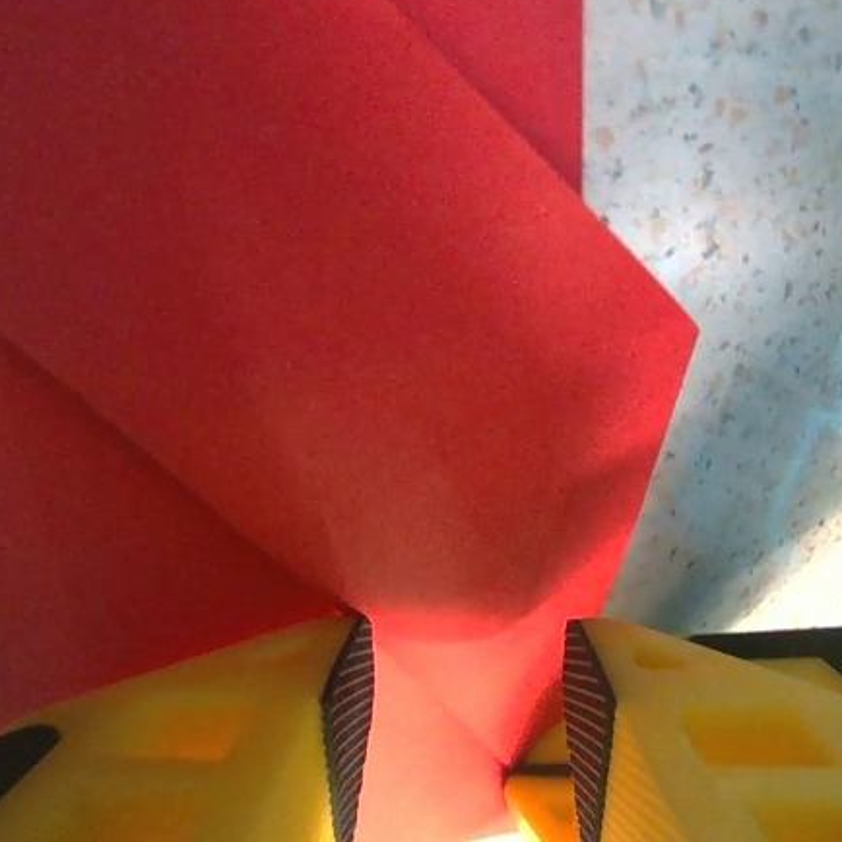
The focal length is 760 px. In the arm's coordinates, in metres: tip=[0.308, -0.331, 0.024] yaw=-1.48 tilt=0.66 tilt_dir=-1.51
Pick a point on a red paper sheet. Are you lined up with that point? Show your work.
Red paper sheet: pixel (161, 138)
Going straight down, the gripper lands at: (423, 606)
Offset right in the image ~ -0.022 m
Offset up in the image ~ 0.062 m
Image right, in the arm's axes = (cos(yaw), sin(yaw)) = (cos(-1.48), sin(-1.48)) = (0.091, -0.996)
Image up, in the arm's axes = (-sin(yaw), cos(yaw)) = (0.996, 0.091)
Move = offset right * image right + offset up * image up = -0.022 * (0.091, -0.996) + 0.062 * (0.996, 0.091) = (0.060, 0.028) m
Target = tip + move = (0.308, -0.331) + (0.060, 0.028) = (0.368, -0.303) m
Distance to move = sqrt(0.060**2 + 0.028**2) = 0.066 m
Lined up (within 0.02 m)? 0.066 >= 0.02, so no
